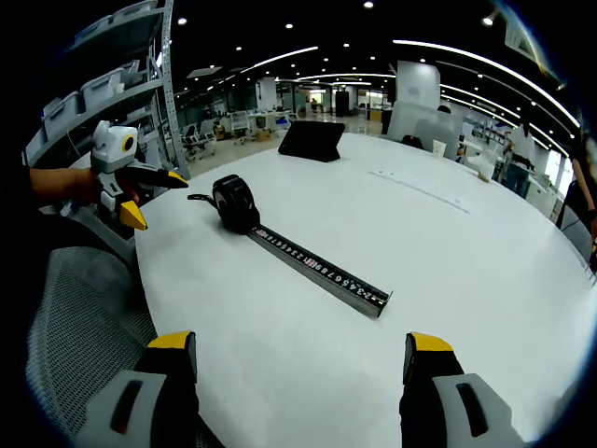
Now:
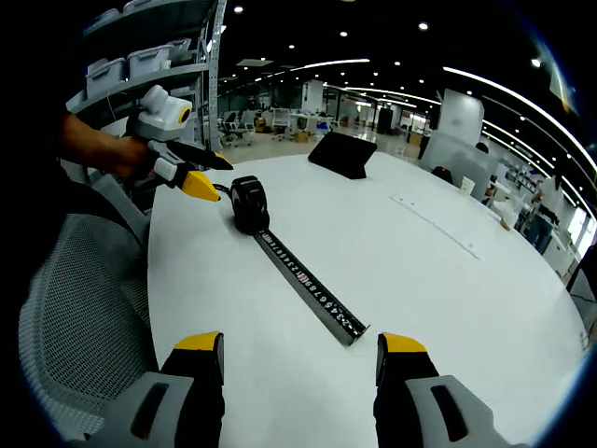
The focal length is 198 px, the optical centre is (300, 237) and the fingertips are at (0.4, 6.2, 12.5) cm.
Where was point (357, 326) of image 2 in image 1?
[380, 295]
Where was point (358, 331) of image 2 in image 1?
[383, 301]
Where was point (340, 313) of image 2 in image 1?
[360, 287]
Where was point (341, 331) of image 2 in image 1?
[366, 305]
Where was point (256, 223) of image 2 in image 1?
[246, 221]
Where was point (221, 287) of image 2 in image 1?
[227, 292]
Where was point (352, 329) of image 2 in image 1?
[376, 300]
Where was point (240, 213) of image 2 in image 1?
[227, 215]
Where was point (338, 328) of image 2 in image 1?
[361, 302]
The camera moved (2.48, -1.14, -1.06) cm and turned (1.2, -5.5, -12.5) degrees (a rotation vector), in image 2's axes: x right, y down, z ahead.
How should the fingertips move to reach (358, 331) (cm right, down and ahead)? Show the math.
Match in image 1: (383, 301)
Lens distortion: large, but it mostly cancels out here
With the camera's turn undone = (383, 301) rotated by (-1.2, 5.5, 12.5) degrees = (390, 328)
Parallax in x = 390 − 358 = 32 px
Pixels from centre = 390 − 300 = 90 px
Depth = (focal length × move right − pixels from centre × move ahead) / parallax = (198 × 2.48 − 90 × (-1.06)) / 32 = (491.04 − (-95.4)) / 32 = 586.44 / 32 = 18.3 cm
Right of the camera ≈ 6.0 cm
Down from the camera ≈ 9.8 cm
From the fingertips = (right, down, depth) − fingertips = (6.0, 9.8, 18.3) − (0.4, 6.2, 12.5) = (5.6, 3.6, 5.8) cm
Is that point where the fingertips would close? no
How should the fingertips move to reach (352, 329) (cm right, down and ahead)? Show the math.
Match in image 1: (376, 300)
Lens distortion: small
With the camera's turn undone = (376, 300) rotated by (-1.2, 5.5, 12.5) degrees = (382, 325)
Parallax in x = 382 − 352 = 30 px
Pixels from centre = 382 − 300 = 82 px
Depth = (focal length × move right − pixels from centre × move ahead) / parallax = (198 × 2.48 − 82 × (-1.06)) / 30 = (491.04 − (-86.92)) / 30 = 577.96 / 30 = 19.3 cm
Right of the camera ≈ 5.6 cm
Down from the camera ≈ 10.1 cm
From the fingertips = (right, down, depth) − fingertips = (5.6, 10.1, 19.3) − (0.4, 6.2, 12.5) = (5.2, 3.9, 6.8) cm
Is that point where the fingertips would close? no
